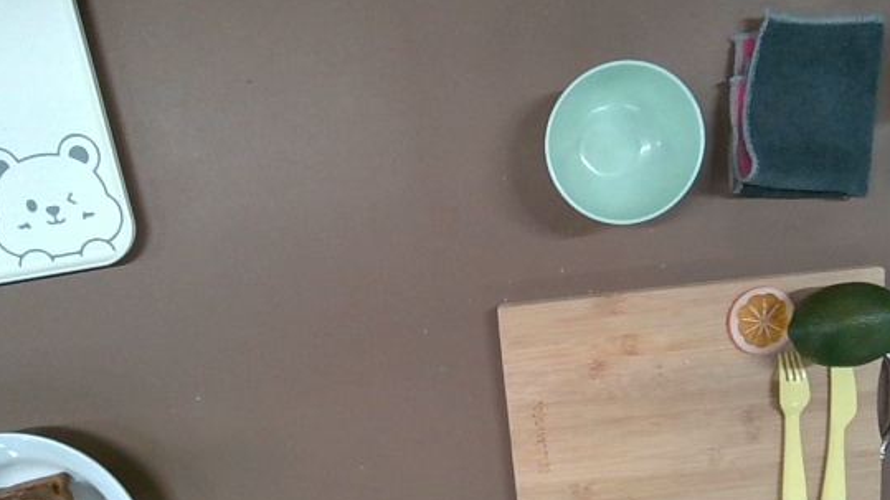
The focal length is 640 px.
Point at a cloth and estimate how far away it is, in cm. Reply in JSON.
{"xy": [804, 81], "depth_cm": 50.0}
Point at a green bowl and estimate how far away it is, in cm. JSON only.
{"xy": [624, 131], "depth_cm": 51.5}
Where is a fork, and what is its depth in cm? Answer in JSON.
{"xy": [793, 386], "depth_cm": 54.5}
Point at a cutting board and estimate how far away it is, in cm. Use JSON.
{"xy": [646, 423], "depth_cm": 56.2}
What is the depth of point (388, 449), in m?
0.583
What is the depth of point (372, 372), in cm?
57.0
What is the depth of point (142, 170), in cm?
54.0
